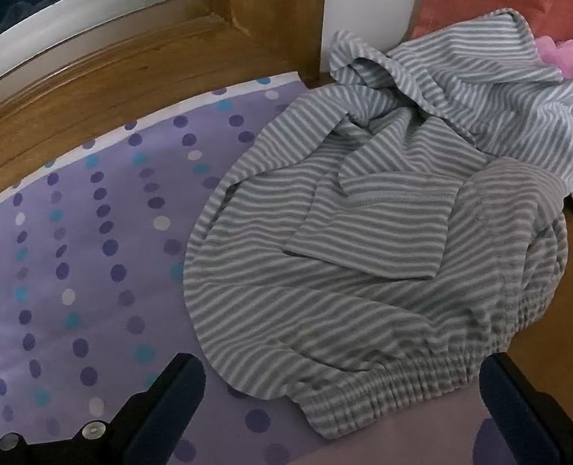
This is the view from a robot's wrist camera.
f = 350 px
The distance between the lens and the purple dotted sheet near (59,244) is 21.9 cm.
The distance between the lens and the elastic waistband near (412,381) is 15.4 cm.
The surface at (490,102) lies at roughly 21.2 cm from the camera.
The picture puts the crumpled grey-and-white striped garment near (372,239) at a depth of 19.9 cm.
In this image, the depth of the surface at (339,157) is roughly 25.1 cm.
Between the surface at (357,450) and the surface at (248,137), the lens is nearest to the surface at (357,450).
